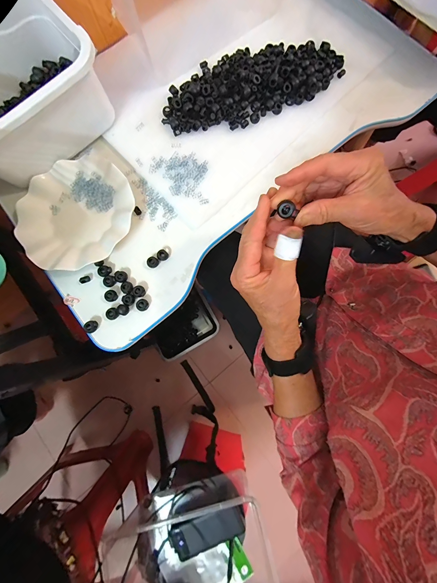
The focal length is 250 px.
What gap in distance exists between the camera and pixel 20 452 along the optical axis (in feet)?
3.271

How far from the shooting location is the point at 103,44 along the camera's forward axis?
1.452ft

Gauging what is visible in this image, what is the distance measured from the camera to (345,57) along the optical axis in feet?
1.344

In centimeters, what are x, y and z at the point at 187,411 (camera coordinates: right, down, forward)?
(-11.3, 43.7, 99.5)

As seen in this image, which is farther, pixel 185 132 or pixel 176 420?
pixel 176 420

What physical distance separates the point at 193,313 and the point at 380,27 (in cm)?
92.3

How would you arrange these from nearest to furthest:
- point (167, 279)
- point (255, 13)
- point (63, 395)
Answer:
point (167, 279) < point (255, 13) < point (63, 395)

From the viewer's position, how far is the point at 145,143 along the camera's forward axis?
0.408 meters

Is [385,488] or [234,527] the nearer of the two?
[385,488]

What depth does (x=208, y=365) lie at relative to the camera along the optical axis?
3.325ft

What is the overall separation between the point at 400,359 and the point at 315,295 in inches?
8.87

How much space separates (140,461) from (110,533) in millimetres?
248

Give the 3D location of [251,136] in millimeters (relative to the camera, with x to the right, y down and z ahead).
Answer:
(57, -272, 406)

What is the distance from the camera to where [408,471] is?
19.7 cm

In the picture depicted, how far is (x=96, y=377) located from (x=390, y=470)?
0.919 metres

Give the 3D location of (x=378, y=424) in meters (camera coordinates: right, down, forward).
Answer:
(0.142, 0.115, 0.232)

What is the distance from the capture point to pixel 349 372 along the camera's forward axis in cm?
30.8

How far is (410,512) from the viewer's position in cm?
18.5

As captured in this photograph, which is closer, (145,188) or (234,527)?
(145,188)

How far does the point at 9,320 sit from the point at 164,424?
30.47 inches

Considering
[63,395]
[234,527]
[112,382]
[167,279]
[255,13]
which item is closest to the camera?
[167,279]

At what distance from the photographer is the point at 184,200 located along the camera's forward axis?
39.5cm

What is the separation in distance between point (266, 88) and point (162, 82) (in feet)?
0.605
